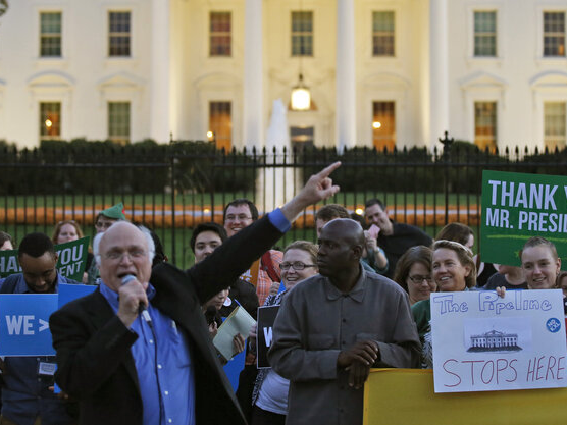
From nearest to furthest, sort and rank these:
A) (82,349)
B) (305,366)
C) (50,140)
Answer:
(82,349), (305,366), (50,140)

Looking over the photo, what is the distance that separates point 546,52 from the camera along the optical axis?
1467 inches

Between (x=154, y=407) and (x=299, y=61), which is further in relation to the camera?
(x=299, y=61)

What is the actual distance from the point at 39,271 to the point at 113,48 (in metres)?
32.9

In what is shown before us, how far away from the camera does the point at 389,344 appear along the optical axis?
4.75 meters

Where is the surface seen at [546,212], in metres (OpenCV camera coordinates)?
(2.13, 0.00, 7.55)

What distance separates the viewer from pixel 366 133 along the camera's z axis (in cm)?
3757

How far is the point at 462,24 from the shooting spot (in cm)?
3689

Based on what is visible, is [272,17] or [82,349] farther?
[272,17]

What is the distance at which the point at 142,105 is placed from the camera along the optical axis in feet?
122

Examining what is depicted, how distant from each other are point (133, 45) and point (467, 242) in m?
31.1

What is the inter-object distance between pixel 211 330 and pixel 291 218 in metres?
2.03

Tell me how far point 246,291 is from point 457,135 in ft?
103

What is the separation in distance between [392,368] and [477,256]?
469 cm

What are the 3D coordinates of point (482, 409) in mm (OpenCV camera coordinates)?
(1083, 1069, 5063)

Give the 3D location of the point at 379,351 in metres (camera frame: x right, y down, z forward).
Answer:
(0.49, 0.70, 4.70)

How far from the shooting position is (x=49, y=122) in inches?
1459

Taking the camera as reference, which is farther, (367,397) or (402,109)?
(402,109)

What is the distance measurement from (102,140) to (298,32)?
8890mm

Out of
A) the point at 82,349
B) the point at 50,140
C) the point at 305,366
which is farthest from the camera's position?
the point at 50,140

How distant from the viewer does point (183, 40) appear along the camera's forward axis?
37530mm

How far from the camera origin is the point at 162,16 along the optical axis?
34.6 m

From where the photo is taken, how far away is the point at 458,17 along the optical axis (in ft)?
121
